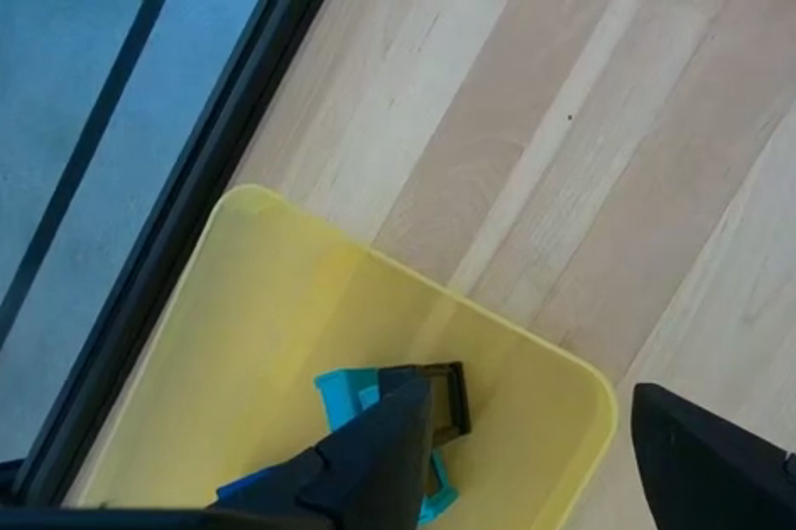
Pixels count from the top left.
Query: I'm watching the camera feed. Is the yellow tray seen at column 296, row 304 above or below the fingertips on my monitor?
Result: Above
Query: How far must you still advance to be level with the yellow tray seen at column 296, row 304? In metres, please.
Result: About 0.181 metres
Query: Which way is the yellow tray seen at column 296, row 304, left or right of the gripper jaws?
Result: Left
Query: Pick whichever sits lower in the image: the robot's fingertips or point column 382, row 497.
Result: Point column 382, row 497
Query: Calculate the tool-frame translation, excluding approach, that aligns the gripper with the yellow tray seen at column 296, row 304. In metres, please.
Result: Left 0.109 metres, down 0.043 metres
